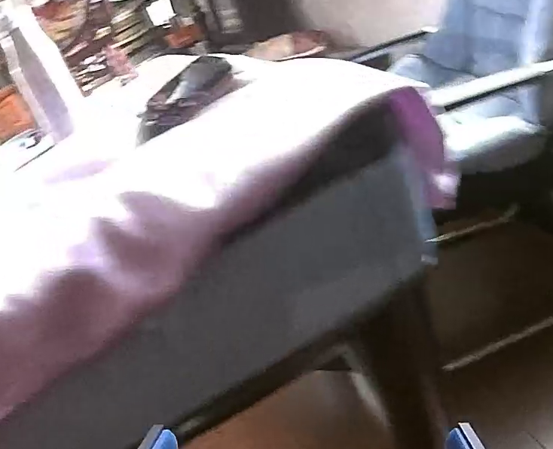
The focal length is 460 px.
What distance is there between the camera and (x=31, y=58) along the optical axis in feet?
1.75

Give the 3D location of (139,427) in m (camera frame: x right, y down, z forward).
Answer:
(-0.083, 0.115, 0.245)

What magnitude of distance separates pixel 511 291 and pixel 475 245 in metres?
0.23

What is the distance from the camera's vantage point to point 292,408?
104.0 cm

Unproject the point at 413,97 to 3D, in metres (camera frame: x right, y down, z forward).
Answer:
(0.073, -0.072, 0.240)

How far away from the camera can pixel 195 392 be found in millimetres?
252

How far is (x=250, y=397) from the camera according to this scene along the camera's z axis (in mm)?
274

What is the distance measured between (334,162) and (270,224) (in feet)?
0.14

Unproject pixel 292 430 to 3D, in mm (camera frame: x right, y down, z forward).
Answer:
(33, 468, 985)

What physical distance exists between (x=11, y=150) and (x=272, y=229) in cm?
73.2

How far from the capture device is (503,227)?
50.36 inches

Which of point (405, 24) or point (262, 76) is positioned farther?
point (405, 24)

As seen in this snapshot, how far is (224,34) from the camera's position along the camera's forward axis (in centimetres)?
227.9

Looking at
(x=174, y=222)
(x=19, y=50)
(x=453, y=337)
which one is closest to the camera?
(x=174, y=222)

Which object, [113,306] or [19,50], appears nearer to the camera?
[113,306]

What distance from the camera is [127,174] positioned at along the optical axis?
9.12 inches

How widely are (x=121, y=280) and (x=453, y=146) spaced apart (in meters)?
0.63

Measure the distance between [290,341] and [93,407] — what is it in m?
0.12

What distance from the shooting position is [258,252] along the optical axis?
0.756ft

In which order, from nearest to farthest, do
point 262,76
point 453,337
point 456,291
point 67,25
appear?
point 262,76, point 67,25, point 453,337, point 456,291

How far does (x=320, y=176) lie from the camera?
0.23 meters

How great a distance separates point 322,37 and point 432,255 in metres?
1.65

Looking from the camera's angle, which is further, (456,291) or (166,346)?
(456,291)
